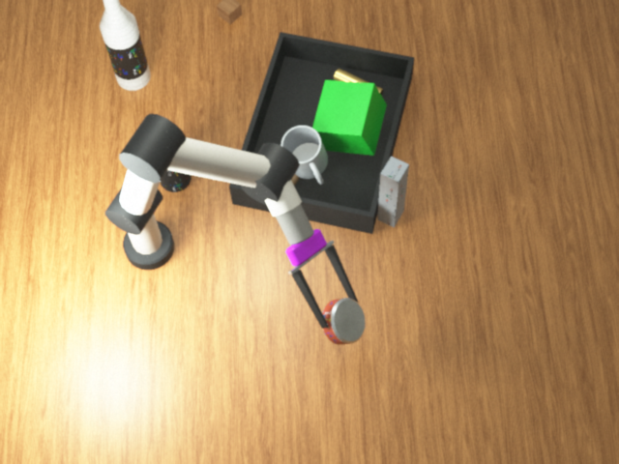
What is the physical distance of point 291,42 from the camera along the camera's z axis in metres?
2.298

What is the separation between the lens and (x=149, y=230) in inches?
79.72

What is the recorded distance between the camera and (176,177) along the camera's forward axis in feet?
7.037

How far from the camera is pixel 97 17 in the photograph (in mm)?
2418

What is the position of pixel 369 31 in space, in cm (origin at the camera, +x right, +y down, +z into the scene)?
(13.7, -45.6, 238.0)

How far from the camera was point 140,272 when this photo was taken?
2.122 meters

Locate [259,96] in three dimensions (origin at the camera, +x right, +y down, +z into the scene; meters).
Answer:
(-0.106, -0.288, 2.218)

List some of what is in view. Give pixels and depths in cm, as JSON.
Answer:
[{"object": "can", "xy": [343, 321], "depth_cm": 191.7}, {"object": "mug", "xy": [307, 151], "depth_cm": 218.9}]

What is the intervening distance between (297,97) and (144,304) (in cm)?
57.5

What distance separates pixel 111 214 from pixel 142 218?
59 millimetres

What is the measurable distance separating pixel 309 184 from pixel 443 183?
28.2 cm

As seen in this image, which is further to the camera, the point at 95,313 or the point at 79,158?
the point at 79,158

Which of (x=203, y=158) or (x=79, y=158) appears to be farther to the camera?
(x=79, y=158)

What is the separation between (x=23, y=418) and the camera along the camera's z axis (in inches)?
78.35

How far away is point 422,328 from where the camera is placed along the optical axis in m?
2.051

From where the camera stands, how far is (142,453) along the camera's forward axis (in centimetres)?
195.3

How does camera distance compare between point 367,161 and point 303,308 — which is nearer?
point 303,308

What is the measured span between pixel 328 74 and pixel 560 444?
0.938 m
